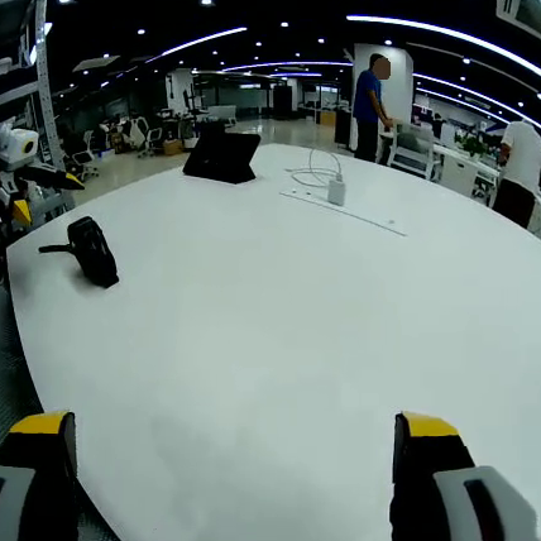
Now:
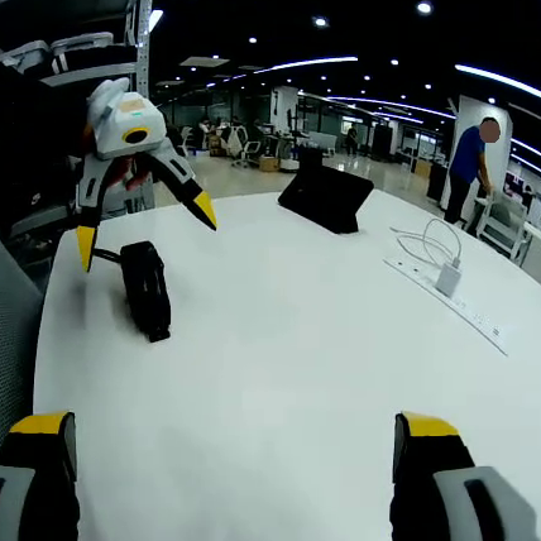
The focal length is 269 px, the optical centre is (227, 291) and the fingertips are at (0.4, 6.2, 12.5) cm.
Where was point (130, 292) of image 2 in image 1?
[82, 257]
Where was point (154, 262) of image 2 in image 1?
[95, 228]
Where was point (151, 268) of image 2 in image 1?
[94, 232]
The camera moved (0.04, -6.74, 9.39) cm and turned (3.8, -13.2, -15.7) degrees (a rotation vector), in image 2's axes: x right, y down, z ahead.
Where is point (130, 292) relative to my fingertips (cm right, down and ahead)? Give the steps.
Match in image 1: (82, 257)
Lens distortion: too large to triangulate
Depth ≈ 27.7 cm
Right of the camera ≈ -10.4 cm
Down from the camera ≈ 0.1 cm
Offset = (right, down, depth) − fingertips = (-10.4, 0.1, 27.7) − (0.4, 6.2, 12.5) = (-10.8, -6.1, 15.2) cm
Would closing now pinch that exact spot? no
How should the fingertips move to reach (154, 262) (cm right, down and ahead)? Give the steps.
Match in image 1: (95, 228)
Lens distortion: too large to triangulate
Depth ≈ 27.6 cm
Right of the camera ≈ -7.7 cm
Down from the camera ≈ -3.1 cm
Offset = (right, down, depth) − fingertips = (-7.7, -3.1, 27.6) − (0.4, 6.2, 12.5) = (-8.1, -9.3, 15.1) cm
Would closing now pinch that exact spot? no
